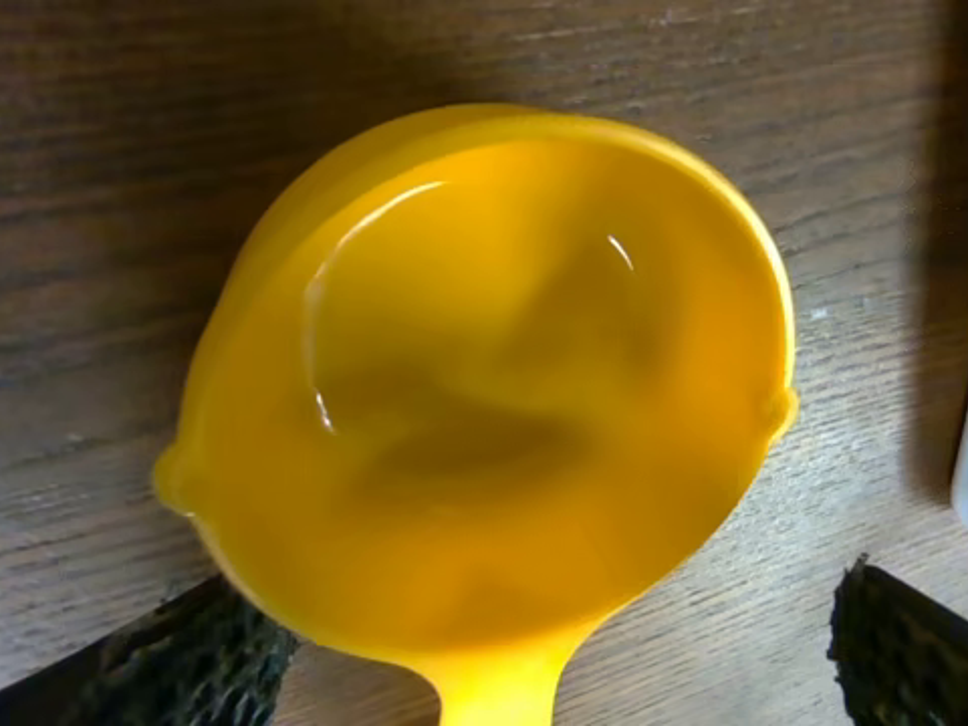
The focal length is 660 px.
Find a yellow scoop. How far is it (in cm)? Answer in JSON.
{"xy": [491, 404], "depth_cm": 9.6}
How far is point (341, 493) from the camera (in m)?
0.08
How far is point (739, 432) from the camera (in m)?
0.08
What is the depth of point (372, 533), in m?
0.09
